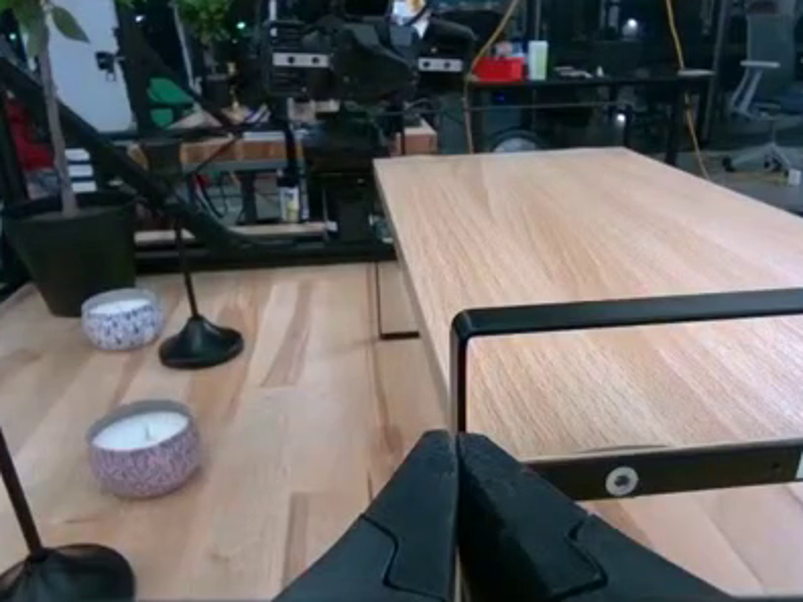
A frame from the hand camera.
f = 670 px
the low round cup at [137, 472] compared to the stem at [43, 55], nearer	The low round cup.
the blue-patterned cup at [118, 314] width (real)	6.2 cm.
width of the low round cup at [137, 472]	5.9 cm.
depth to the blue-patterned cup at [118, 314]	54.0 cm.
